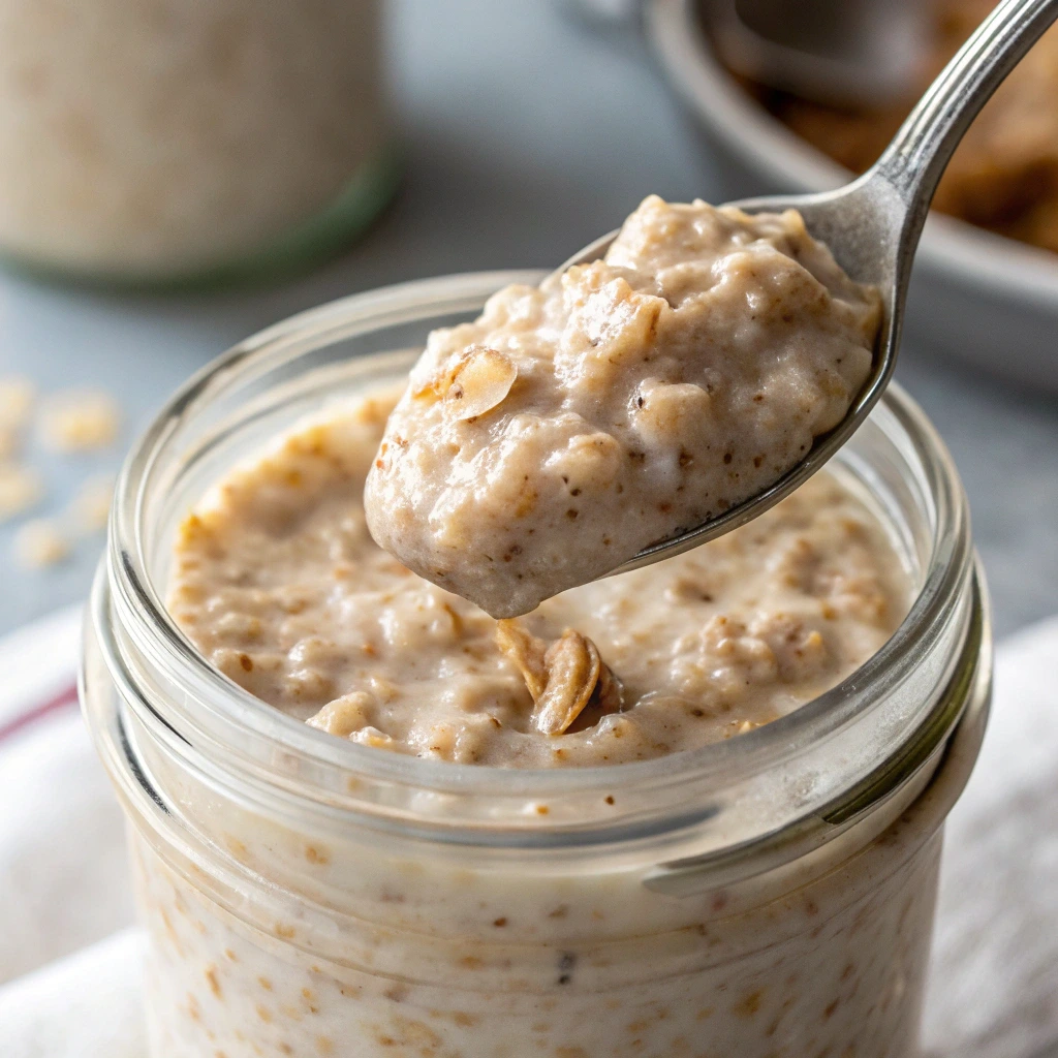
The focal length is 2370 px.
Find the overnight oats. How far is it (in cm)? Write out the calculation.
Location: (620, 403)
Edges: (379, 538), (840, 272)
Size in the image = sqrt((840 - 379)^2 + (538 - 272)^2) = 532 px
Actual size ≈ 4.9 cm
Depth = focal length * actual size / size in the image = 2370 * 4.9 / 532 = 21.8 cm
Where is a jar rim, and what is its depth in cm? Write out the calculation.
Location: (406, 773)
Edges: (107, 582), (927, 640)
Size in the image = sqrt((927 - 107)^2 + (640 - 582)^2) = 822 px
Actual size ≈ 7.4 cm
Depth = focal length * actual size / size in the image = 2370 * 7.4 / 822 = 21.3 cm
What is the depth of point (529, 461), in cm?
21.1
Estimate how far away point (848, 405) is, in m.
0.225
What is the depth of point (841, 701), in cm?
20.8
